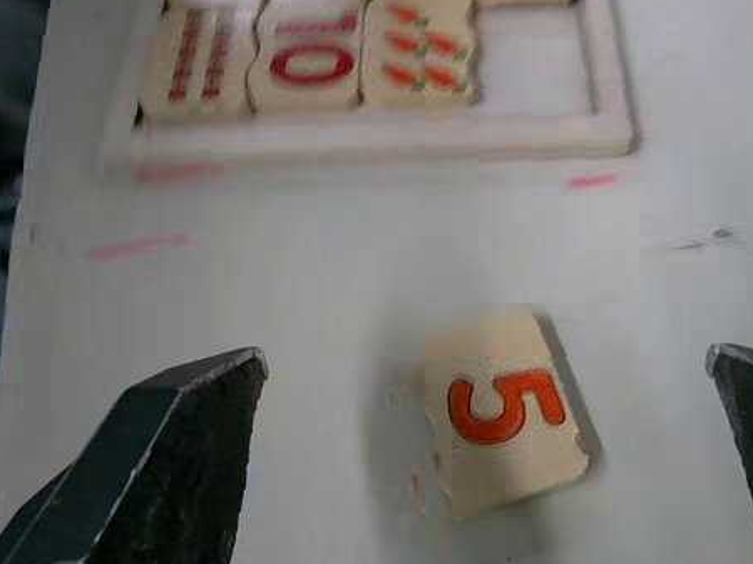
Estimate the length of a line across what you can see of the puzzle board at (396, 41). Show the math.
True span ≈ 12.9 cm
Endpoints: (126, 49), (615, 36)
Span in pixels = sqrt((615 - 126)^2 + (49 - 36)^2) = 489 px
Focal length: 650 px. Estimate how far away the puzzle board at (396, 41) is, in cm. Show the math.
Depth = focal length * true span / span in pixels = 650 * 12.9 / 489 = 17.1 cm
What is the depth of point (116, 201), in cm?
15.5
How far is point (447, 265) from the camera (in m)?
0.143
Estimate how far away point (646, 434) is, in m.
0.126
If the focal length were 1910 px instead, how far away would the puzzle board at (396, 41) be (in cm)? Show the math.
Depth = focal length * true span / span in pixels = 1910 * 12.9 / 489 = 50.4 cm
